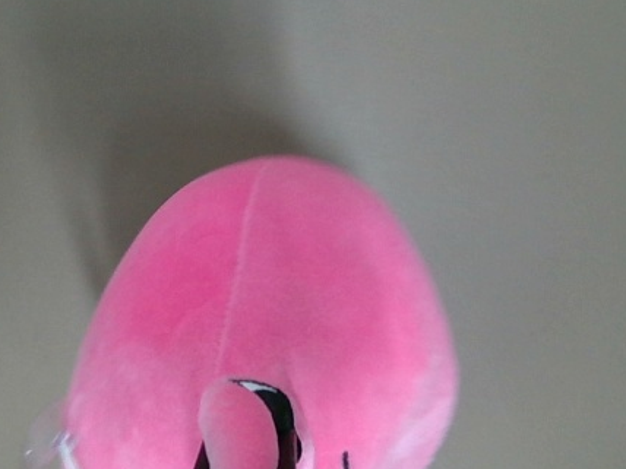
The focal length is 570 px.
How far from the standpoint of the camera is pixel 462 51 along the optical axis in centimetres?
32.8

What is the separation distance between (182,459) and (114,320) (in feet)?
0.194

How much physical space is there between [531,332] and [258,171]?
224 mm

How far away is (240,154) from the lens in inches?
12.82

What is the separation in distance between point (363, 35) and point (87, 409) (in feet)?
0.798

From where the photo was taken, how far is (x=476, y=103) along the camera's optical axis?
0.334 m

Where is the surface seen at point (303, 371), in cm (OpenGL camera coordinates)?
(-0.3, -4.2, -17.1)

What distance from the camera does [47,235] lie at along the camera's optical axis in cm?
32.1

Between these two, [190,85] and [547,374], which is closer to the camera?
[190,85]

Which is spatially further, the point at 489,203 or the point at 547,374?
the point at 547,374

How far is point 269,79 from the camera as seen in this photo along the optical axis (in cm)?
32.0

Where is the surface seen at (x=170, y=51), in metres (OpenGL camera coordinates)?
(-0.079, 0.101, -0.312)

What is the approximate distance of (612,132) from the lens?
34.5cm

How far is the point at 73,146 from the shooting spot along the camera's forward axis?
315 millimetres

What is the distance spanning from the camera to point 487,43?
32.9 cm

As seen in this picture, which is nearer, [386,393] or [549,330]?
[386,393]

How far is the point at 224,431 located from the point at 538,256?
276 mm

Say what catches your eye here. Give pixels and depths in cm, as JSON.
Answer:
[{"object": "toy", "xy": [271, 297], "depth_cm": 18.2}]
